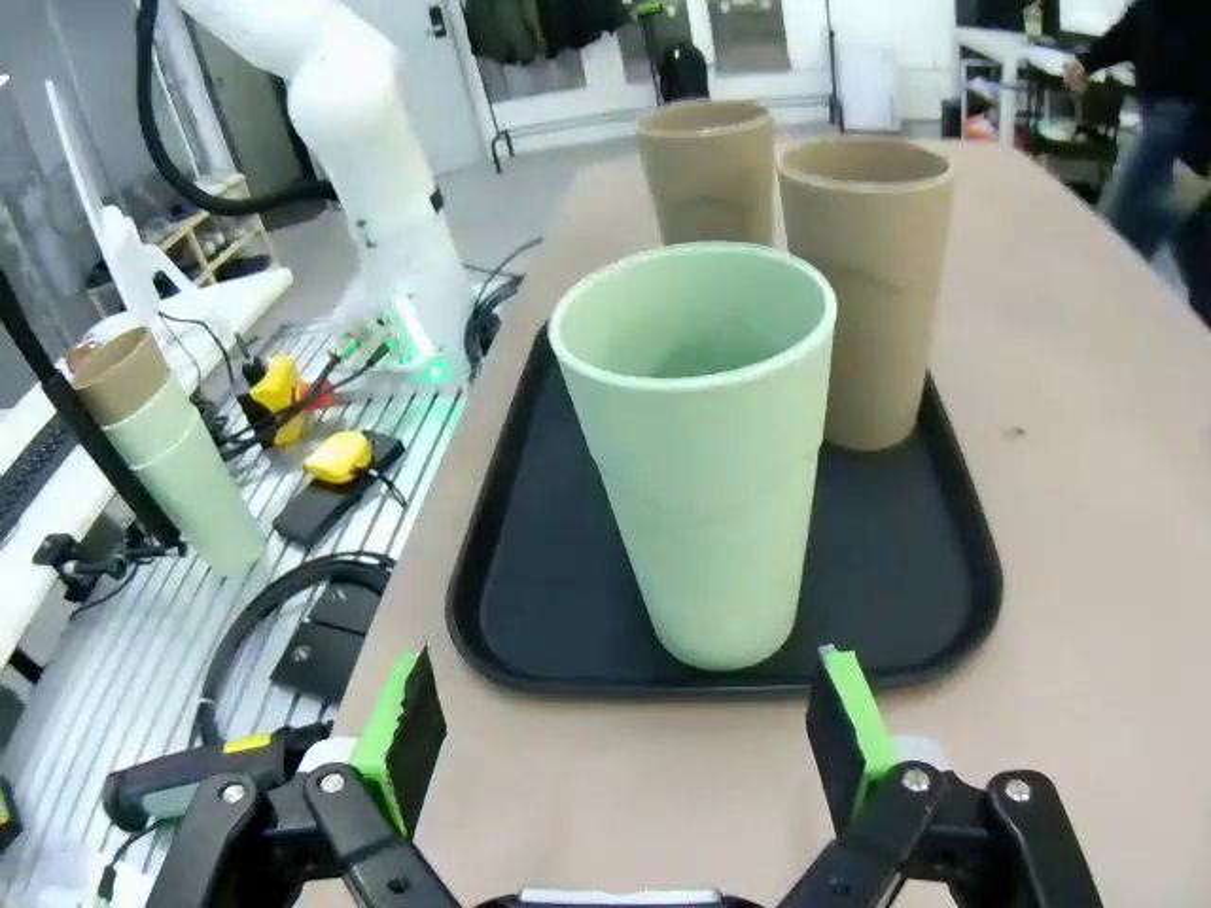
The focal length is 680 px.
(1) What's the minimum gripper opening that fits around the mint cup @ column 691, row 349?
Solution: 7.4cm
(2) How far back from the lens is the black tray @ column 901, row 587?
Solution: 29.5cm
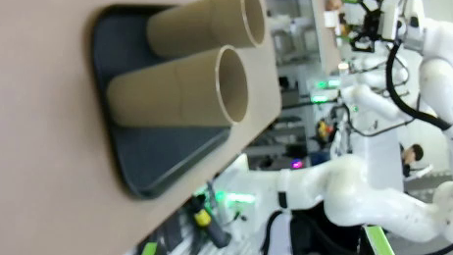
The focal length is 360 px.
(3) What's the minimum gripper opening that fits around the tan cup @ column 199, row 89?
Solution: 7.1cm
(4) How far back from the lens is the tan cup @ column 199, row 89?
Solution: 35.2cm
